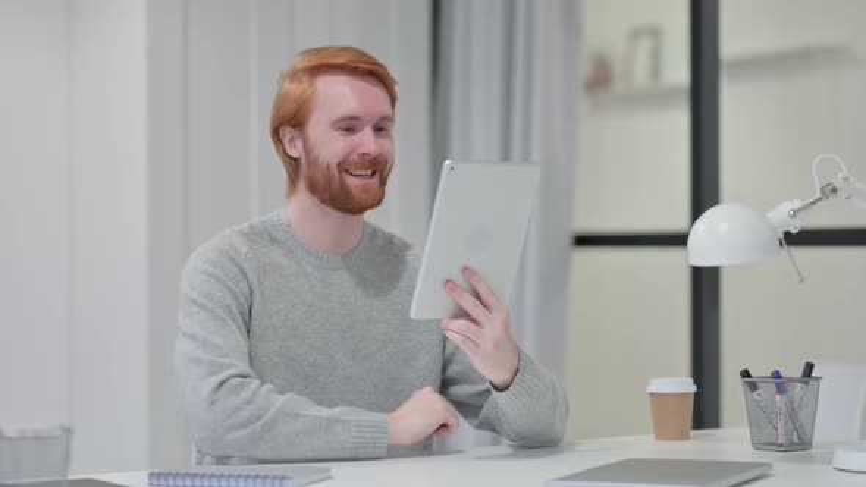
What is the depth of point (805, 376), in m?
2.277
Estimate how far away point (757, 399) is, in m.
2.303
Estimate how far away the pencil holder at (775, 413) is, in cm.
227.9
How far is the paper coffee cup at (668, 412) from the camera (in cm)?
248.4
